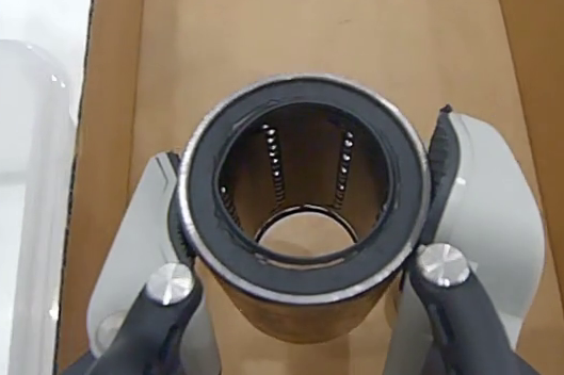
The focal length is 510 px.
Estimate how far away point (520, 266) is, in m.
0.097
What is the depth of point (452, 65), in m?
0.279
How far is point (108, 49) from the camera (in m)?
0.212
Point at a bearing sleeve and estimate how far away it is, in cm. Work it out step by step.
Position in the image: (310, 273)
Opposite edges: (213, 274), (407, 121)
Span in pixels = √((407 - 213)² + (274 - 121)²) = 247 px
Real span ≈ 5.1 cm
Distance = focal length · real span / span in pixels = 510 · 5.1 / 247 = 10.5 cm
